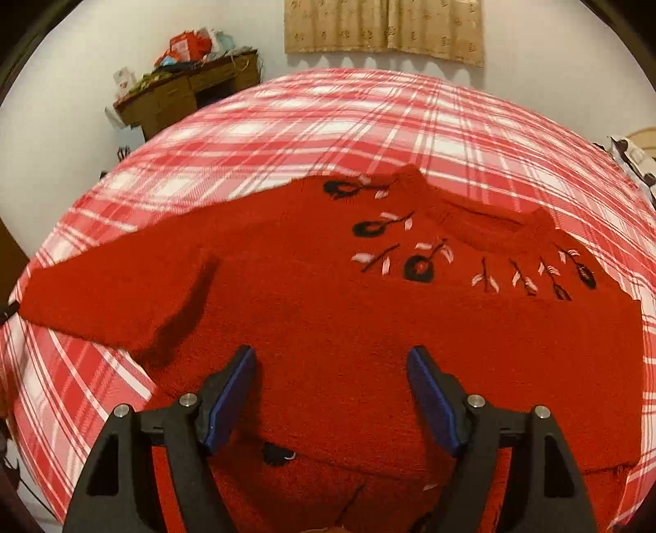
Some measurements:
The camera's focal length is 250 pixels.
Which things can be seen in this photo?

A red sweater, a checked bed cover, a two-fingered gripper, a wooden desk with items on it, and a patterned curtain are in view.

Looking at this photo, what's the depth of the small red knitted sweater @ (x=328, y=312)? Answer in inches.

5.4 inches

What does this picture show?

A gripper with blue pads is held over a red sweater with dark floral decoration, laid on a bed with a red and white checked cover.

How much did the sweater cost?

Can't tell from the photo.

